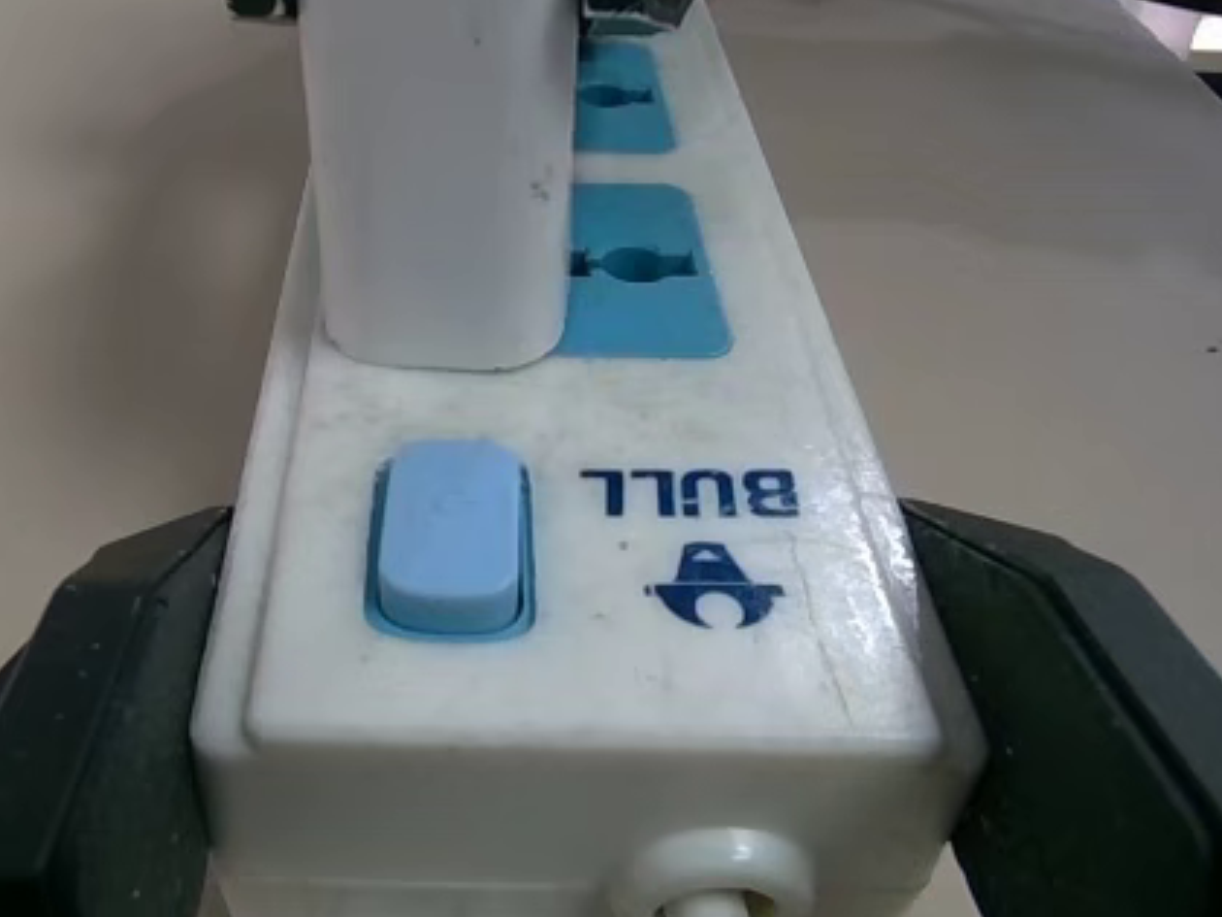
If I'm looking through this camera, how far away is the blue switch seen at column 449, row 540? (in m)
0.089
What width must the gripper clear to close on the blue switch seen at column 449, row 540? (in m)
0.012
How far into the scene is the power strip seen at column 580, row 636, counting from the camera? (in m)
0.087
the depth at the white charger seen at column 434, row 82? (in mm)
87
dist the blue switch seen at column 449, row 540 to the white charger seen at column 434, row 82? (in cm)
3.5
